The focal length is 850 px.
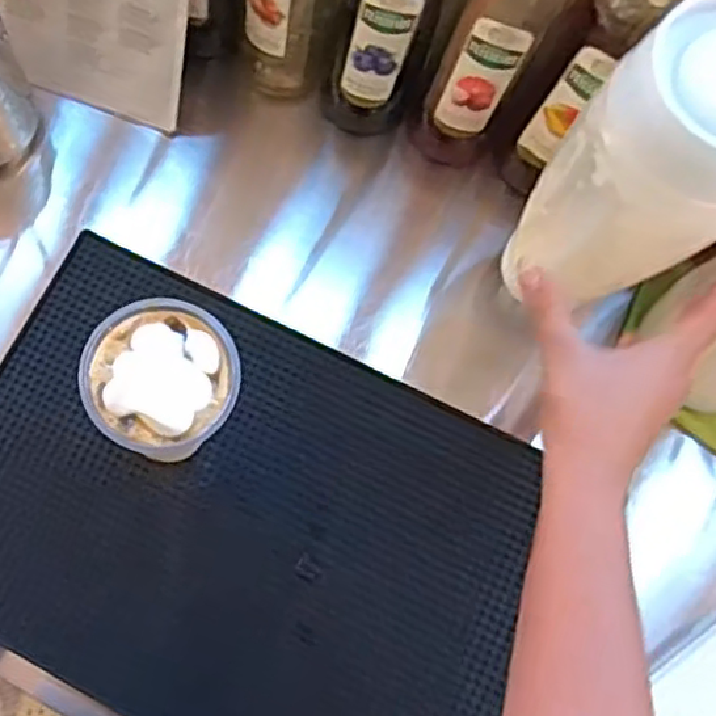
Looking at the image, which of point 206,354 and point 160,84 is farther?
point 160,84

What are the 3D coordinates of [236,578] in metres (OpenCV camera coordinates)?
(-0.089, 0.157, 0.597)

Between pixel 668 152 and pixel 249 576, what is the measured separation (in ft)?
1.209

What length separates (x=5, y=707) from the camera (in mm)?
1225

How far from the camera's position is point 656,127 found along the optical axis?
445 millimetres

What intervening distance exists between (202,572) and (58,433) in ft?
0.482

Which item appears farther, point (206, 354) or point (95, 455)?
point (95, 455)

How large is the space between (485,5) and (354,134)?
0.629ft

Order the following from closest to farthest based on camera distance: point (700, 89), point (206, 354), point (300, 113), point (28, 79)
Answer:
1. point (700, 89)
2. point (206, 354)
3. point (28, 79)
4. point (300, 113)

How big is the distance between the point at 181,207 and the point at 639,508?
696 millimetres

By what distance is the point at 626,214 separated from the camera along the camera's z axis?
1.596ft

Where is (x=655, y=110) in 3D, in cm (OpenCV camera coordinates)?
(13.6, -11.8, 44.4)

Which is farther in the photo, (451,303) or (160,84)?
(451,303)

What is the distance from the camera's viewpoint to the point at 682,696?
602 mm

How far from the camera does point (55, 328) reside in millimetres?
618

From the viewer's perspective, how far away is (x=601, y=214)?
0.502 meters

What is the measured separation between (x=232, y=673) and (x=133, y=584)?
93mm

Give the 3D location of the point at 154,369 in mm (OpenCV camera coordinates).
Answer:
(-124, 7, 498)

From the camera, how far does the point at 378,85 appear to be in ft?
2.132

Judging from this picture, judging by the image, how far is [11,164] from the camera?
658mm

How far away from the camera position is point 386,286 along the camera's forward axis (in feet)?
3.183

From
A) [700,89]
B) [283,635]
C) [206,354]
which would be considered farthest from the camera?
[283,635]

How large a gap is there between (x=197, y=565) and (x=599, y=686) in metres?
0.284
